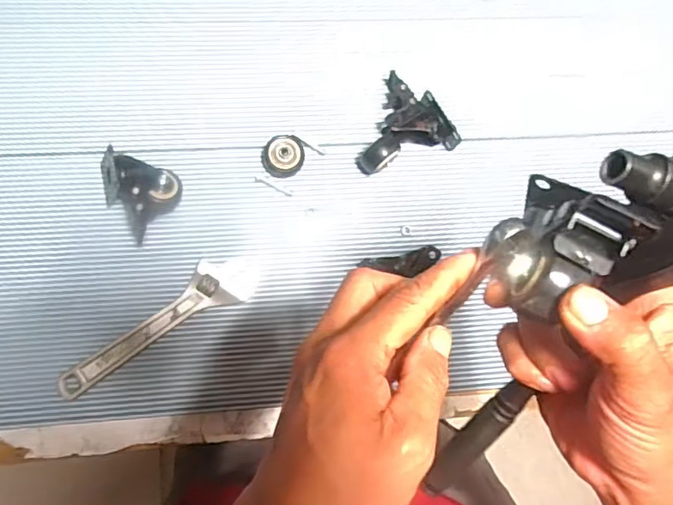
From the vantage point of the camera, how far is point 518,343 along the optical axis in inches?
11.31

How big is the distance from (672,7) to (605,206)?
686 mm

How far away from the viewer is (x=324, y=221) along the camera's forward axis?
0.53m

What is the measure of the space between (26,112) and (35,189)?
8.6 cm

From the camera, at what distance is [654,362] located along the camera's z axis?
224 millimetres

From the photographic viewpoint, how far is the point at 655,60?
75.9cm

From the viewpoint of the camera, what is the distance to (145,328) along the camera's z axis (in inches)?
19.20

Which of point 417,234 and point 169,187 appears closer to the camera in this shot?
point 169,187

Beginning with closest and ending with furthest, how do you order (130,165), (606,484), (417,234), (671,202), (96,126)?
(671,202) → (606,484) → (130,165) → (417,234) → (96,126)

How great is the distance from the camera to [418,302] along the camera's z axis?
24.8 cm

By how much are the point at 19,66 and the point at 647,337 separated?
0.64 meters

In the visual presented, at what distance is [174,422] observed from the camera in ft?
1.68

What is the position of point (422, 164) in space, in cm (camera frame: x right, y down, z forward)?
(8.5, -8.7, 54.4)

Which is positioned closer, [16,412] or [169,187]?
[169,187]

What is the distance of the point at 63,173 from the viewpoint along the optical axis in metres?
0.62

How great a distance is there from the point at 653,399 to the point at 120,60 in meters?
0.63

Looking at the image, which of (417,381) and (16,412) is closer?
(417,381)

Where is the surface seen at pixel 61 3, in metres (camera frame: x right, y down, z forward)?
(-0.307, -0.279, 0.593)

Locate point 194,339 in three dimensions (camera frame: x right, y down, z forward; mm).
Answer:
(-131, 81, 501)

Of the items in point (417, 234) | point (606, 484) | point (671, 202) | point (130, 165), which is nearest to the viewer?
point (671, 202)

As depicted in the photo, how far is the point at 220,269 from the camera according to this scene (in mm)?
497

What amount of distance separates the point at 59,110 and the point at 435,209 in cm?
43.9
